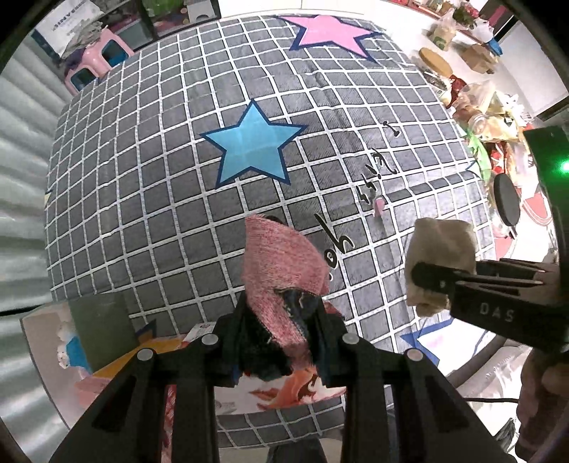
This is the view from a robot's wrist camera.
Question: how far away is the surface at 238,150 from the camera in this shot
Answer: Approximately 10 inches.

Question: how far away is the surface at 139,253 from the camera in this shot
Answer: Approximately 9 inches.

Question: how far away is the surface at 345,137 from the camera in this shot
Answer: Approximately 10 inches.

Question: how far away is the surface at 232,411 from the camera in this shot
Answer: Approximately 7 inches.

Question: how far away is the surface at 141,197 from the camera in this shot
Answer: Approximately 9 inches.

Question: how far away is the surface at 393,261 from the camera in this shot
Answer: Approximately 10 inches.

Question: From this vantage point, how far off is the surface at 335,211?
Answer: It's about 10 inches away.

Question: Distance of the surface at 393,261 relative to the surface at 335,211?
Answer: I'd say 4 inches.

